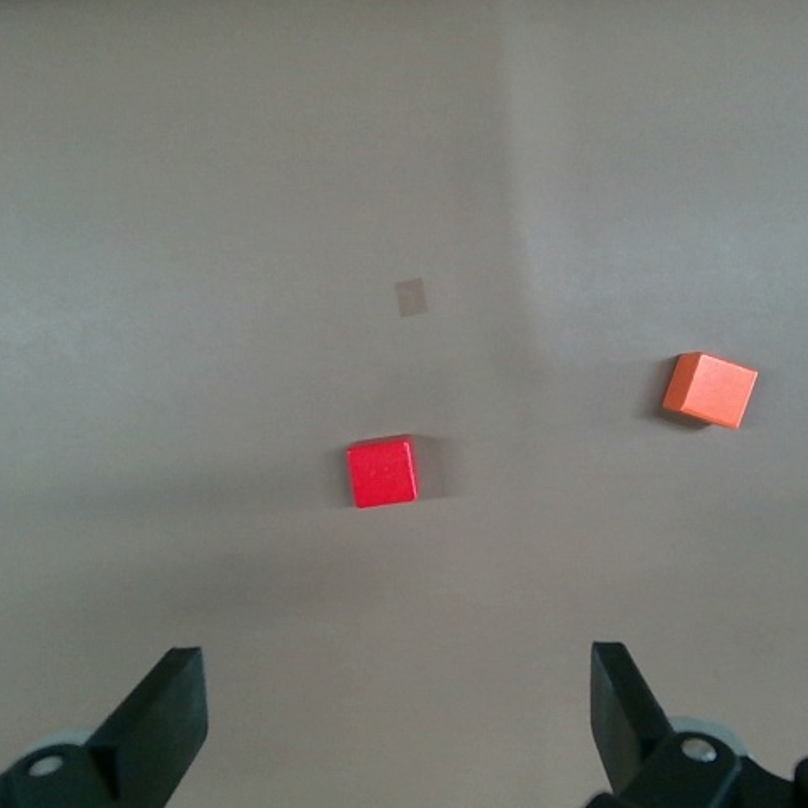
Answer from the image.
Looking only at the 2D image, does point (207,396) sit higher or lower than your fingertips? higher
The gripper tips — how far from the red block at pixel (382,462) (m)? 0.357
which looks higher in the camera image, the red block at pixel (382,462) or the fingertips the red block at pixel (382,462)
